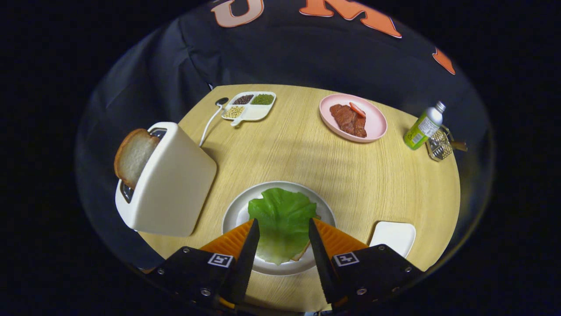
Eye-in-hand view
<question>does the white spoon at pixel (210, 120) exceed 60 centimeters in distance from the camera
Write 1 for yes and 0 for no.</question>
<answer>0</answer>
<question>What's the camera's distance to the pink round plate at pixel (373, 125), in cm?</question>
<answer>35.4 centimeters</answer>
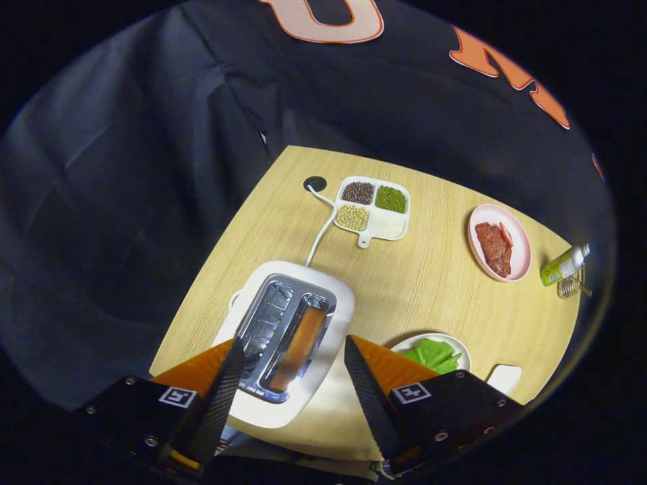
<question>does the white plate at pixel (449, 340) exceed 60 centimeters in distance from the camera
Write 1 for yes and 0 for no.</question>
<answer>0</answer>
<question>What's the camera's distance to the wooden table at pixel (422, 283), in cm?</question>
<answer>38.5 centimeters</answer>
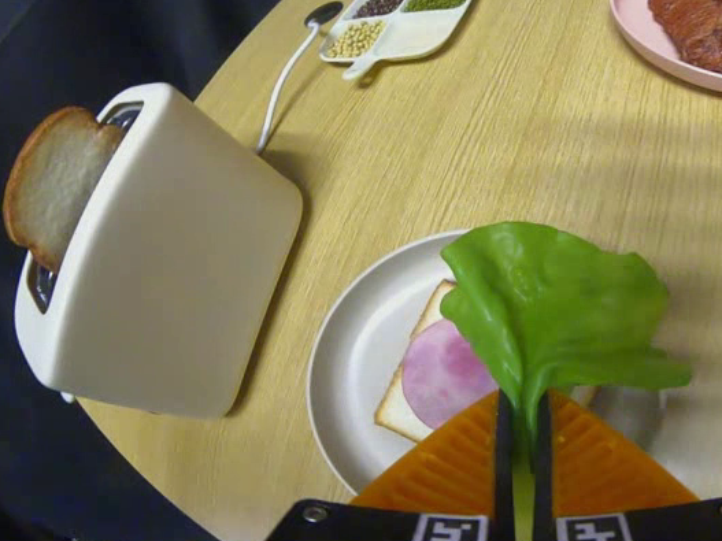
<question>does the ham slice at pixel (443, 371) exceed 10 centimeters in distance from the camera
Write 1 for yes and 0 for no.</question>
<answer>1</answer>
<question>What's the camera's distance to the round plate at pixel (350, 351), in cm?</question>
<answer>29.0 centimeters</answer>
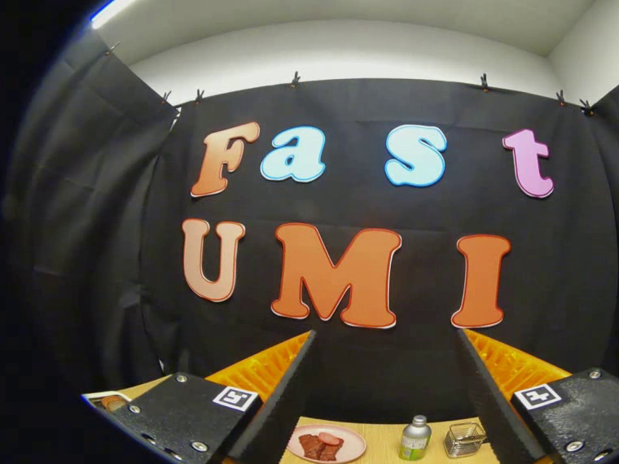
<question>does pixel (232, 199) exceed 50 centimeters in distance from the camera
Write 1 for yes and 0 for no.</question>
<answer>1</answer>
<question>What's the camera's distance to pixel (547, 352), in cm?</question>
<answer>44.6 centimeters</answer>
